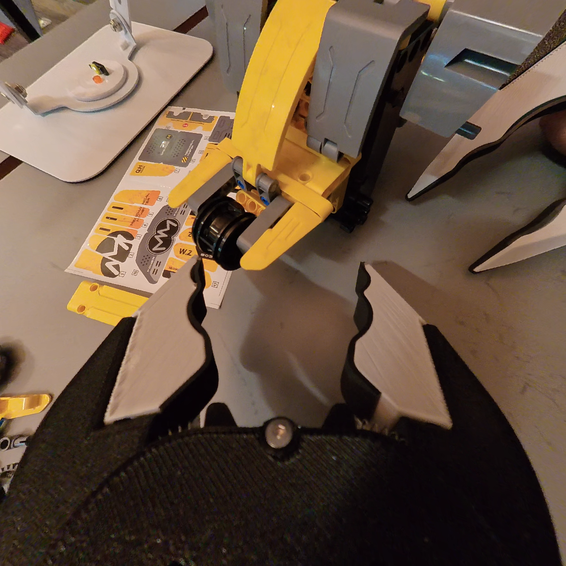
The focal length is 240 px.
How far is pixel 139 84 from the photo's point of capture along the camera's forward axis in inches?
10.02

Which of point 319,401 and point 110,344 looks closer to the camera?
point 110,344

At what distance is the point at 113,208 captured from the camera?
0.669ft

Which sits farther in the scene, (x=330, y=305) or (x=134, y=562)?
(x=330, y=305)

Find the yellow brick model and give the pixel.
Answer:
[294,128]

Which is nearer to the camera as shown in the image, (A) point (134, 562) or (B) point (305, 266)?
(A) point (134, 562)

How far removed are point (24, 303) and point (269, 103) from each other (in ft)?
0.738

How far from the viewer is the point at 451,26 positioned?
64 millimetres

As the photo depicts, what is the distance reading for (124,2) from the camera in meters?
0.238

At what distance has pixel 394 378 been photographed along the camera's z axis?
0.223ft

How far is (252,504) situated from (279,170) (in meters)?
0.115

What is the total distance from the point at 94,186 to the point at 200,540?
268 millimetres

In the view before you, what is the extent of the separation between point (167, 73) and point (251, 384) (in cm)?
32.9

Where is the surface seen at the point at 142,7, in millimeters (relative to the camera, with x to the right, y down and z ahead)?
(-187, -367, 317)

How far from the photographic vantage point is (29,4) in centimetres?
122.1

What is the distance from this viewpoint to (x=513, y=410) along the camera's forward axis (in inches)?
5.24

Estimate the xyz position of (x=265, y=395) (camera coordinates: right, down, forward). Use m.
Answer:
(-0.011, 0.069, 0.145)

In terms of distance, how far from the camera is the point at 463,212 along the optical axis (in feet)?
0.586
